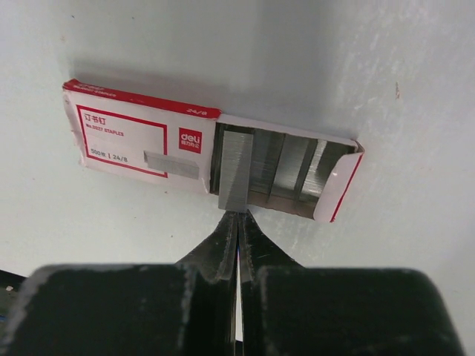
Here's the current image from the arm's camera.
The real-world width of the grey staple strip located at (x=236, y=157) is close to 0.5 in.
